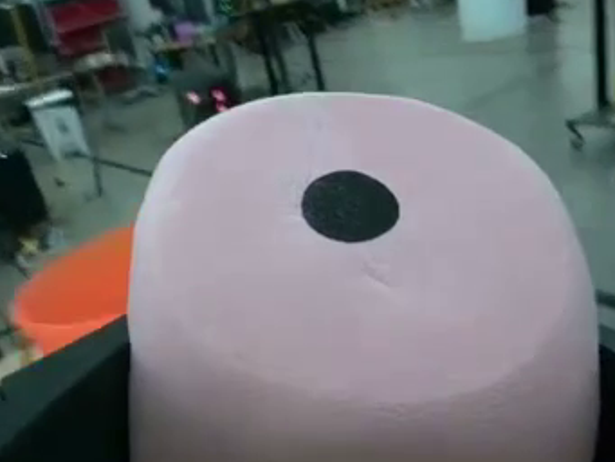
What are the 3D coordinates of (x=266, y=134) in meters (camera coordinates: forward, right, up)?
(0.094, -0.007, 0.015)

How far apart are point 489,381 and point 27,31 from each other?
5.129 metres

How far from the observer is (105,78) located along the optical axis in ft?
16.130

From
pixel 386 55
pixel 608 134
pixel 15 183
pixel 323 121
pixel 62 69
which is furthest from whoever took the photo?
pixel 386 55

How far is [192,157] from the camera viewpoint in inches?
3.58

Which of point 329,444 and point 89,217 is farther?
point 89,217

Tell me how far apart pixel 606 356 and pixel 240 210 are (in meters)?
0.060

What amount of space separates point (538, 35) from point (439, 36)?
89.8 centimetres

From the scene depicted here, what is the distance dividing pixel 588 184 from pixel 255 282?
298.9cm

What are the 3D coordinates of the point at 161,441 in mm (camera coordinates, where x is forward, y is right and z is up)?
(78, -20, -28)

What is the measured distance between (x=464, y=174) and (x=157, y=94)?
5.294 metres

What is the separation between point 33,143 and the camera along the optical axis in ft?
14.794

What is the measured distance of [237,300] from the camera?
78 millimetres

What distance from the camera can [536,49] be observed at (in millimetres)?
4970

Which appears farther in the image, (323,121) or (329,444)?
(323,121)

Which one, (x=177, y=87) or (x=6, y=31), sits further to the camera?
(x=177, y=87)

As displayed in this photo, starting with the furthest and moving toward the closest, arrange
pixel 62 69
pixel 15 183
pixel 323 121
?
1. pixel 62 69
2. pixel 15 183
3. pixel 323 121

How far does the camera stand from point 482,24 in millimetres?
5309

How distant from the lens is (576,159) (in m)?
3.058

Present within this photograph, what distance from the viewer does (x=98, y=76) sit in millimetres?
4896

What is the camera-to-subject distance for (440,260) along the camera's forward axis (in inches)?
3.31

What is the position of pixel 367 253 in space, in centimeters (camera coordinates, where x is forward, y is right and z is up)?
(8.4, 0.8, -0.3)

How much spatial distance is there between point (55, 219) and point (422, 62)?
133.85 inches
